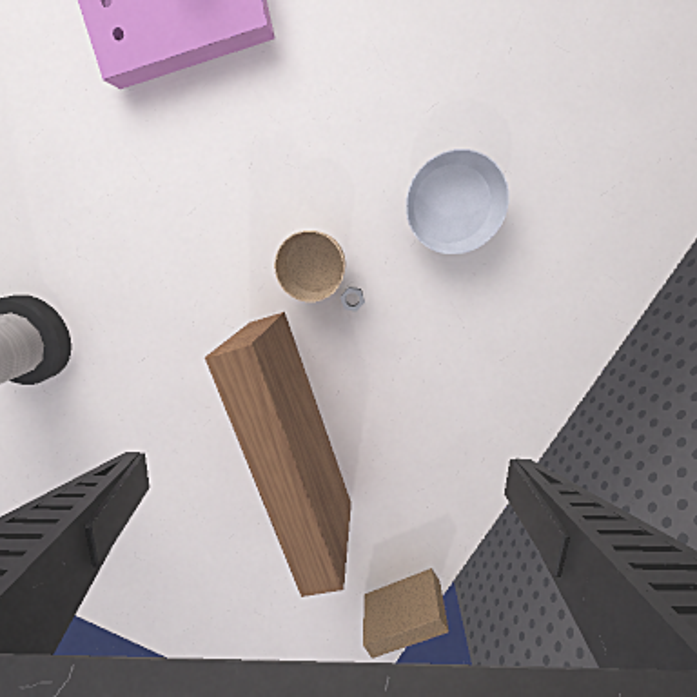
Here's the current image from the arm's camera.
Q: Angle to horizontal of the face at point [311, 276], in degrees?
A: 0
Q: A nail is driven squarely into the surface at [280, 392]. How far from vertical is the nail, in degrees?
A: 89
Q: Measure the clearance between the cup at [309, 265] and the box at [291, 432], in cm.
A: 2.6
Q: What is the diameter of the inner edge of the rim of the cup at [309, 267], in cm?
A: 5.5
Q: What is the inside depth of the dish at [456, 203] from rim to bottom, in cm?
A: 2.2
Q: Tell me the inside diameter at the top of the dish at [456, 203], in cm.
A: 7.5
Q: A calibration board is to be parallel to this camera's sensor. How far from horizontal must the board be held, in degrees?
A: 16
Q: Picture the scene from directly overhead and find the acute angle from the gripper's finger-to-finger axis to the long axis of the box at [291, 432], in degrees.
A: 71
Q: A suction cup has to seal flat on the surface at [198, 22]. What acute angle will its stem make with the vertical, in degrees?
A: 0
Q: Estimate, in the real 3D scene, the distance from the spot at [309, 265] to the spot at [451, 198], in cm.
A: 13.0
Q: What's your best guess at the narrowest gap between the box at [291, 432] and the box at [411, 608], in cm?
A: 10.8
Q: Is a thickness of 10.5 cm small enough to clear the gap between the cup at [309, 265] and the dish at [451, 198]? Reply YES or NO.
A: NO.
